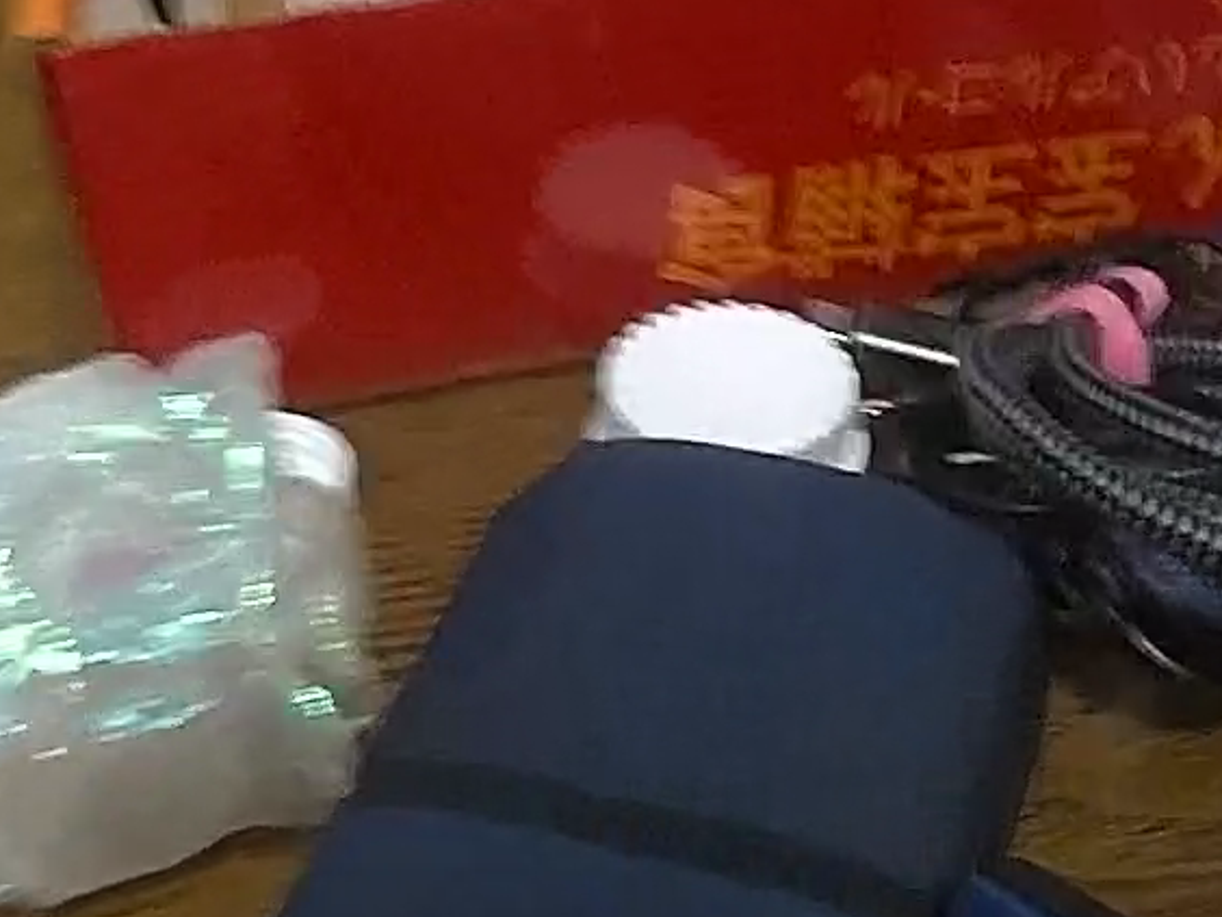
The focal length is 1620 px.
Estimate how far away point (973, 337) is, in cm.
22.3
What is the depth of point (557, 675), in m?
0.178
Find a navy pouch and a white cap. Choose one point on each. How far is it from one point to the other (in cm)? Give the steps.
Navy pouch: at (625, 831), depth ≈ 15.9 cm
White cap: at (733, 386), depth ≈ 23.1 cm
Difference in the image plane ≈ 5.4 cm
Depth difference = 23.1 − 15.9 = 7.2 cm
Total distance = √(difference in the image plane² + depth difference²) = √(5.4² + 7.2²) = 9.0 cm
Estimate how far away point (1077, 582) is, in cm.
19.2
